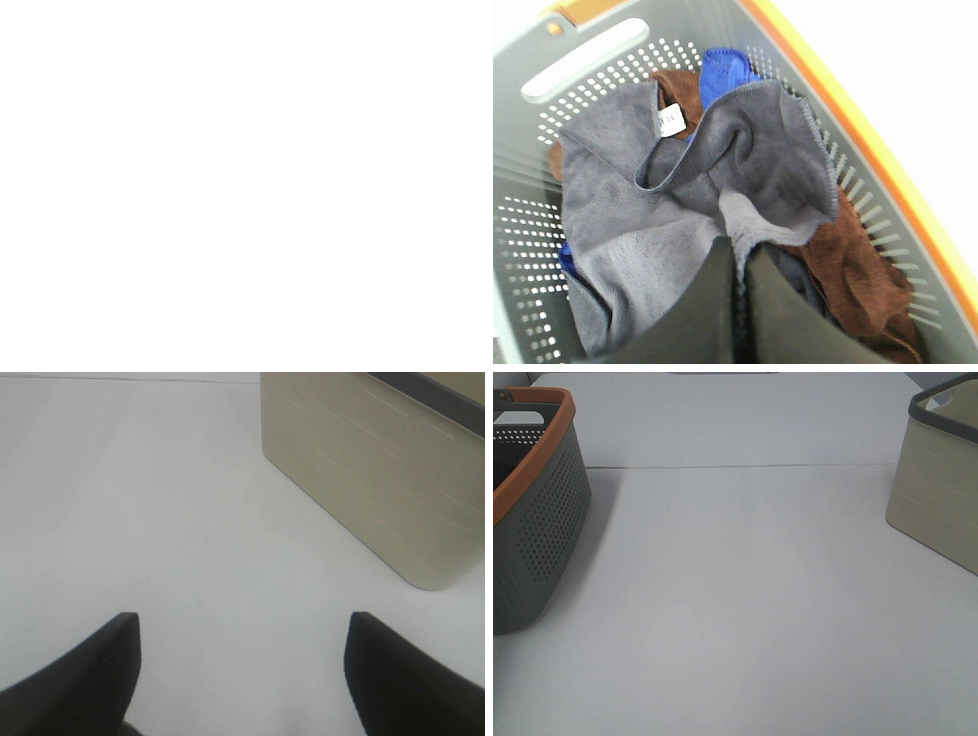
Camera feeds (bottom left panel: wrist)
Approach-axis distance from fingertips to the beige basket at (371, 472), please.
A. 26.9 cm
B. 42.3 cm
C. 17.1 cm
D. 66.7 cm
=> A
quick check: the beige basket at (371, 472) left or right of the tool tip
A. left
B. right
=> B
